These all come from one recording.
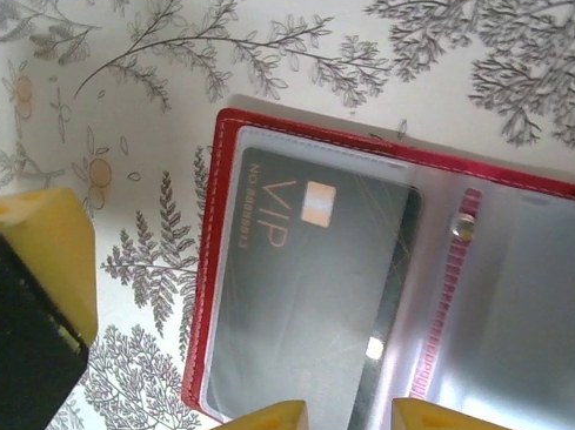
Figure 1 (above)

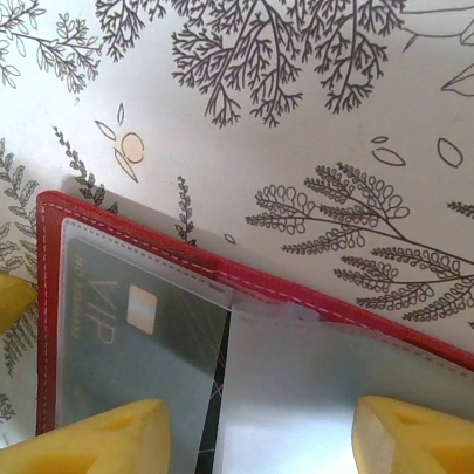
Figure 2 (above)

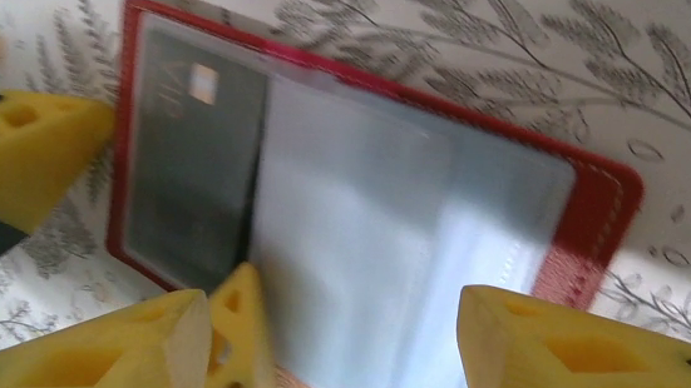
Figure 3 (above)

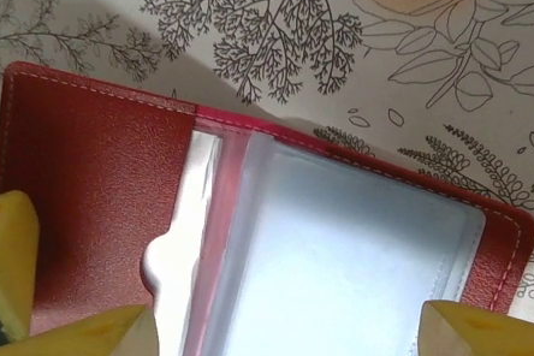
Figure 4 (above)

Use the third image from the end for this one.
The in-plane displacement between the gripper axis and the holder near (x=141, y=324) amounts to 3.1 centimetres left and 0.4 centimetres up.
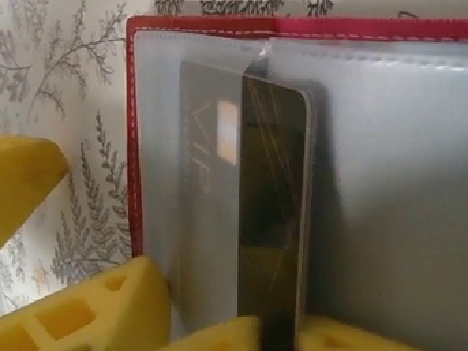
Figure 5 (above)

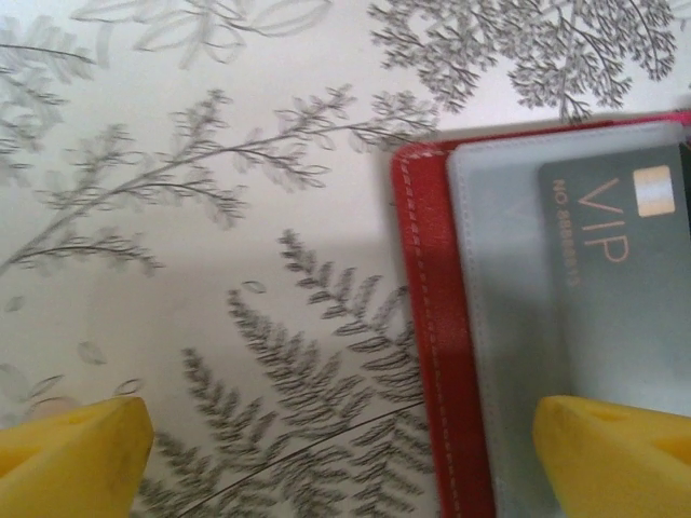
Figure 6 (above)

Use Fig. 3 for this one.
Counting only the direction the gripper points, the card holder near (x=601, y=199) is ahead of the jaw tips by 1.9 centimetres.
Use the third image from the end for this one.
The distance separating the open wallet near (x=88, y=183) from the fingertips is 8.7 centimetres.
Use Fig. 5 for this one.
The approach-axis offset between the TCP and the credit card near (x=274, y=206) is 1.0 centimetres.
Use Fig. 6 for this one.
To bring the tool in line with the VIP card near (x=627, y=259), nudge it right.
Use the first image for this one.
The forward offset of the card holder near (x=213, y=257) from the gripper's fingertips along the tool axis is 6.4 centimetres.
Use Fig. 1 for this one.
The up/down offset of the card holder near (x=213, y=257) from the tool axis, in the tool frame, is 0.5 centimetres up.
